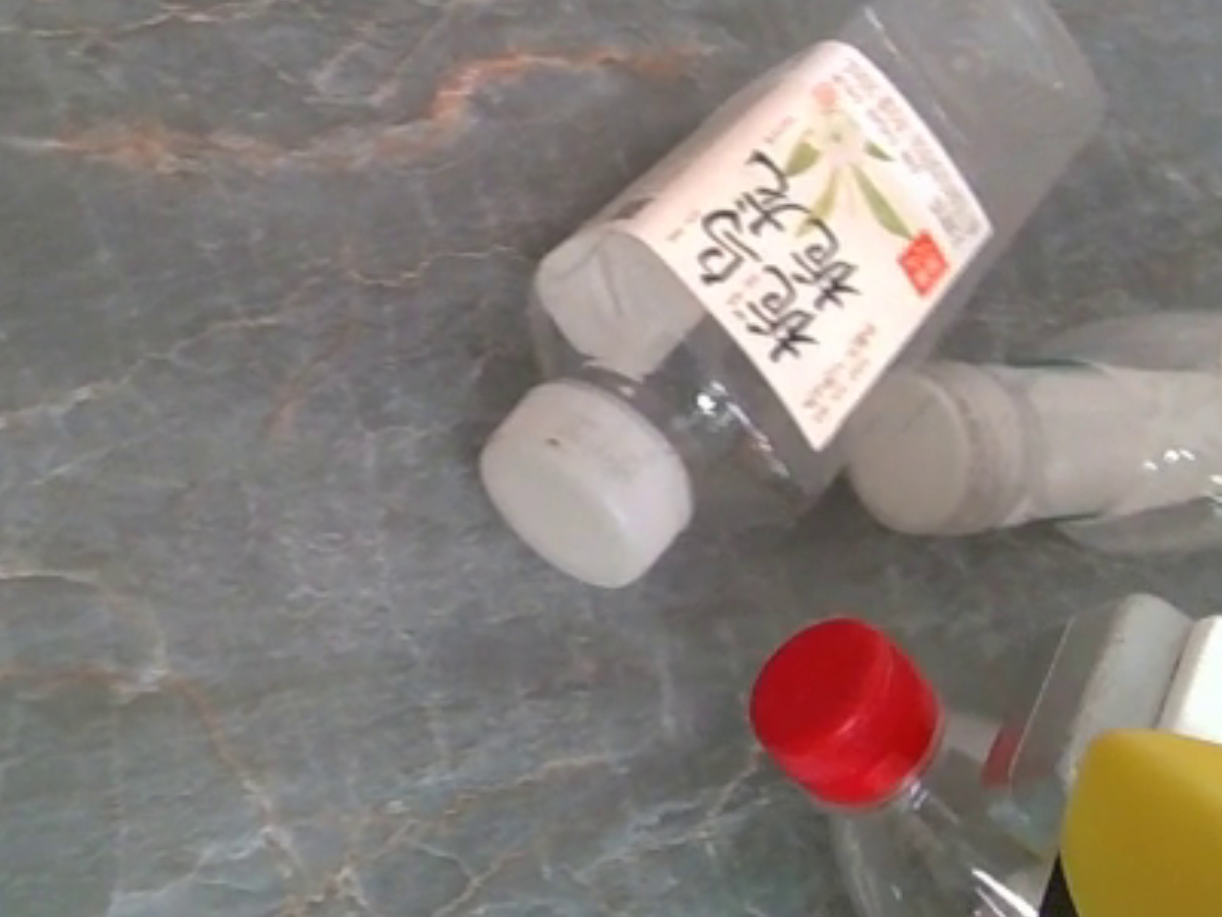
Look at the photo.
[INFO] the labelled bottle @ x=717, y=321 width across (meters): 0.063
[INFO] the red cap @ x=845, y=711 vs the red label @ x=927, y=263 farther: red label
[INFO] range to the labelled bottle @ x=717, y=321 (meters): 0.233
